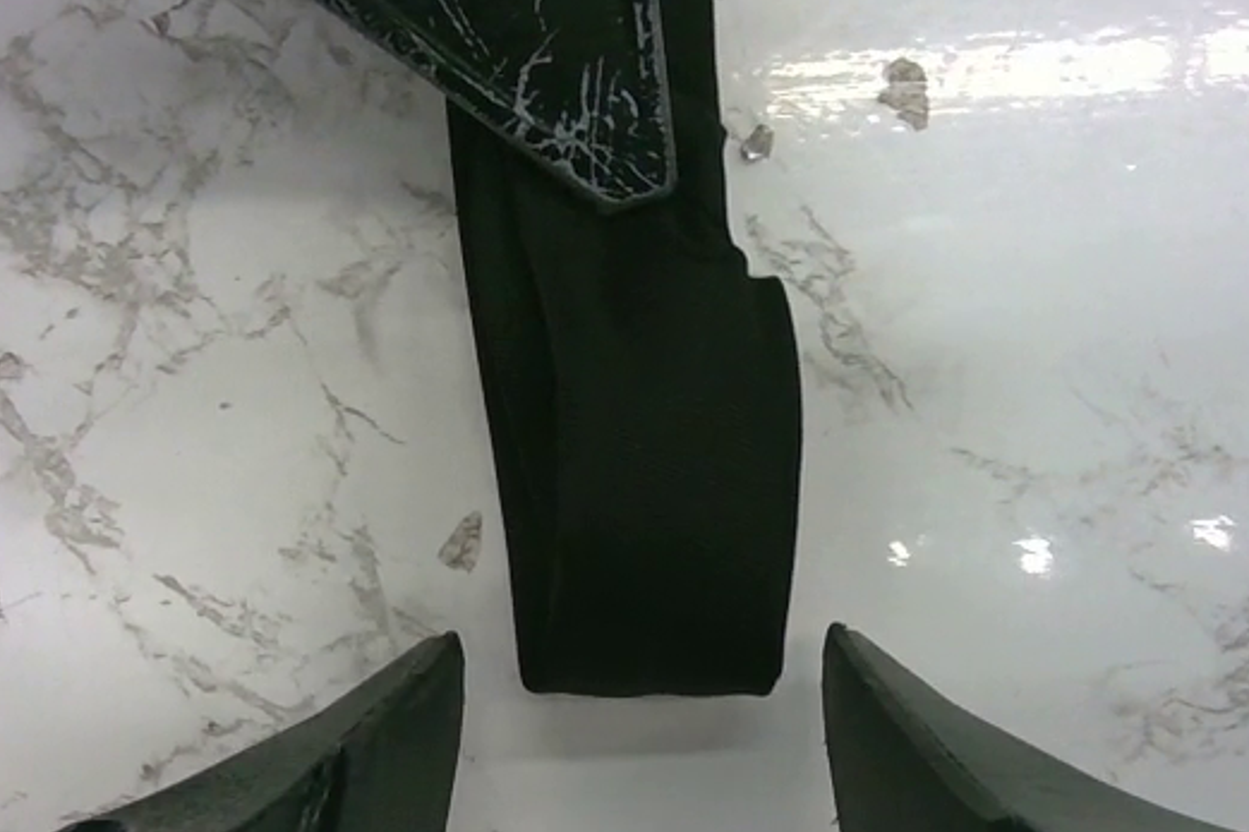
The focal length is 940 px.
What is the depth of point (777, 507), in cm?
14.4
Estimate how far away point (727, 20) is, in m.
0.150
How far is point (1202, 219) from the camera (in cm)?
14.9
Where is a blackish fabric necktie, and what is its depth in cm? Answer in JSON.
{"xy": [634, 353], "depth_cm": 14.3}
